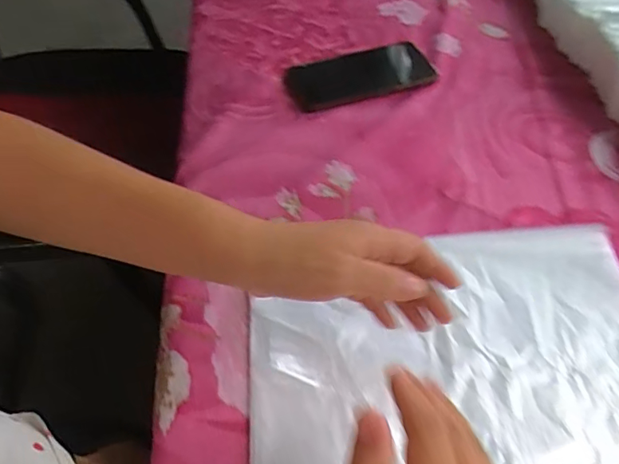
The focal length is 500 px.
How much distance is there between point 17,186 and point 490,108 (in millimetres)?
458

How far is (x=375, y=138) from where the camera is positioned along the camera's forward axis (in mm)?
513

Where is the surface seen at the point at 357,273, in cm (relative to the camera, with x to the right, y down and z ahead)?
(2.6, 2.2, 26.6)

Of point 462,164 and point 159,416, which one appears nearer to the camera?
point 159,416

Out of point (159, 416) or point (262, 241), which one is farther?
point (159, 416)

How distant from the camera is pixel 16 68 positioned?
2.963ft

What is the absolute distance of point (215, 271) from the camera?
30.2 centimetres

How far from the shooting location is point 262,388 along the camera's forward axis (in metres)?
0.35

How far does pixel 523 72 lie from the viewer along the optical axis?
573mm

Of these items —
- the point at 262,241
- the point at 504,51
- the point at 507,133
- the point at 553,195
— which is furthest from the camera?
the point at 504,51

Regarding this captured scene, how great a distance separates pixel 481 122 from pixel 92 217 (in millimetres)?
404

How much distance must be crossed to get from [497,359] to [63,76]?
33.87 inches

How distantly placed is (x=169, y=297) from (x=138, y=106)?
0.59m

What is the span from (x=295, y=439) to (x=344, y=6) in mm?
542

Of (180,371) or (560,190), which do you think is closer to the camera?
(180,371)

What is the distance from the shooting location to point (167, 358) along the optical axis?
38.0cm

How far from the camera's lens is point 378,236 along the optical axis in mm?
293

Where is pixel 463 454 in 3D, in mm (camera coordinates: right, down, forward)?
(67, 96, 215)

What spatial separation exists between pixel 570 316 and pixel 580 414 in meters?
0.08

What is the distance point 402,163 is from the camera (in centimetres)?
49.1

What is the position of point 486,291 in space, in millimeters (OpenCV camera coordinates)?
(144, 48, 406)

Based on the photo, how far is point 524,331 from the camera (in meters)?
0.39

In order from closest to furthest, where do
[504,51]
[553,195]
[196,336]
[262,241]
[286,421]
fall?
1. [262,241]
2. [286,421]
3. [196,336]
4. [553,195]
5. [504,51]
